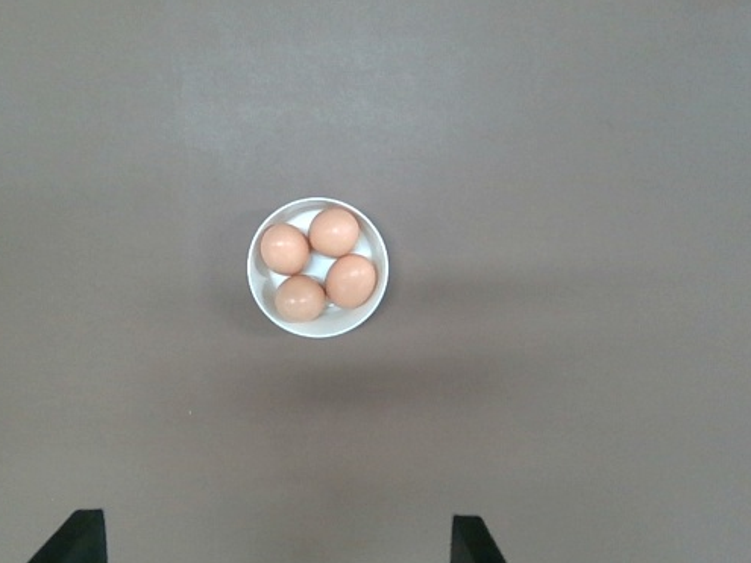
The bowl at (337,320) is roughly 11.9 centimeters across.
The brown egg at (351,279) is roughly 4.1 centimeters across.
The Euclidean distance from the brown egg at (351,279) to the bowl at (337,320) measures 4.3 centimeters.
